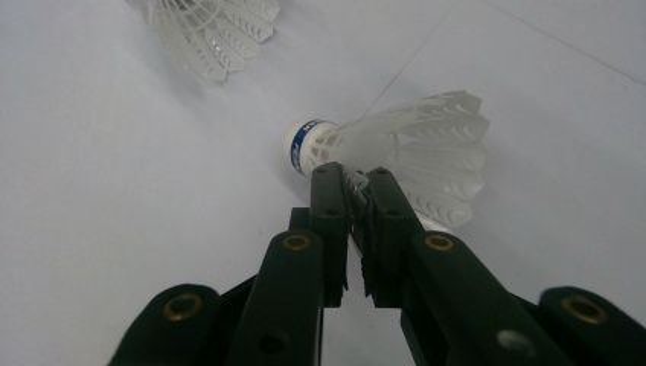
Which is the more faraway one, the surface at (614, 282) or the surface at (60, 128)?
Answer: the surface at (60, 128)
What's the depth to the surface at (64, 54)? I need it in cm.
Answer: about 19.3 centimeters
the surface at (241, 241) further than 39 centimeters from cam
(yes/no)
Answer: no
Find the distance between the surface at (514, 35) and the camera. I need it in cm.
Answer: about 16.6 centimeters
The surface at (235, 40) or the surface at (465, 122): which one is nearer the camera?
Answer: the surface at (465, 122)
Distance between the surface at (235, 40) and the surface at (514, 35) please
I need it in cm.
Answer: about 14.6 centimeters
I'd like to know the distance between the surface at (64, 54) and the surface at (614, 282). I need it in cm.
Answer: about 30.3 centimeters
